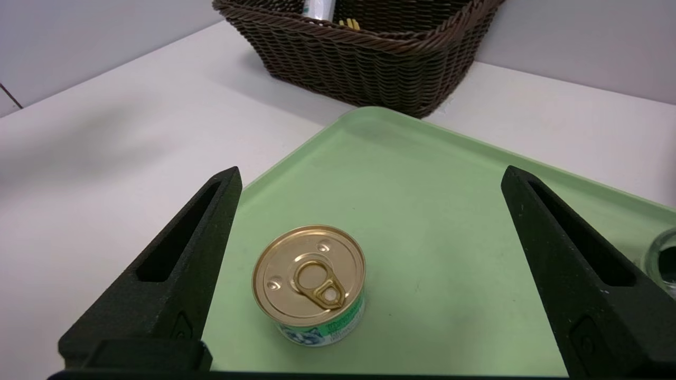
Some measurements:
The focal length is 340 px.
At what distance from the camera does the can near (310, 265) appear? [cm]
20.5 cm

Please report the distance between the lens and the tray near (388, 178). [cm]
29.6 cm

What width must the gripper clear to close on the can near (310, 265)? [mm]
64 mm

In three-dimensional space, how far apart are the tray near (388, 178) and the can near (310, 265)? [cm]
12.2 cm

